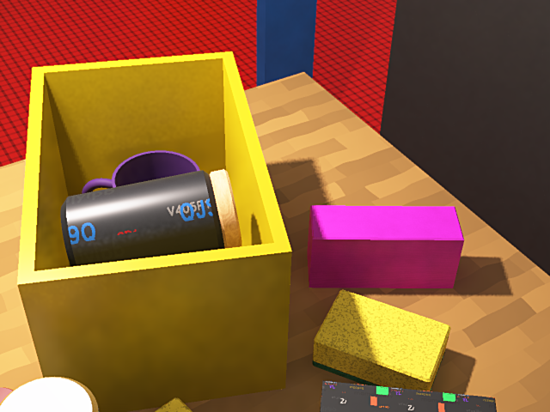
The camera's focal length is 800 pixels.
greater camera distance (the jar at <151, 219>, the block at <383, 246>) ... the block
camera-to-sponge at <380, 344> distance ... 70.3 centimeters
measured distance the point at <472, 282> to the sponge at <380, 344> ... 16.1 centimeters
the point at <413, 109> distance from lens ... 120.4 centimeters
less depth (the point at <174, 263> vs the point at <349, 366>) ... the point at <174, 263>
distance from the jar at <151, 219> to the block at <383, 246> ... 24.0 centimeters
